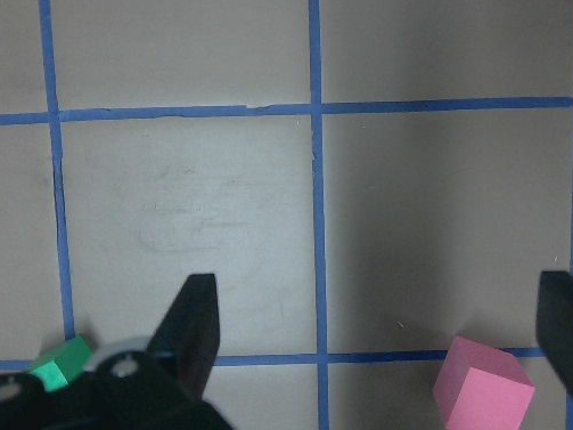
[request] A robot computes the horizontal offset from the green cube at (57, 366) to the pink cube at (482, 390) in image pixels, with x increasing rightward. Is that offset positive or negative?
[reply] positive
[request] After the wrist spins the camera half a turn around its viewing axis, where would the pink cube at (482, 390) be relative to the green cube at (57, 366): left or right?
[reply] left
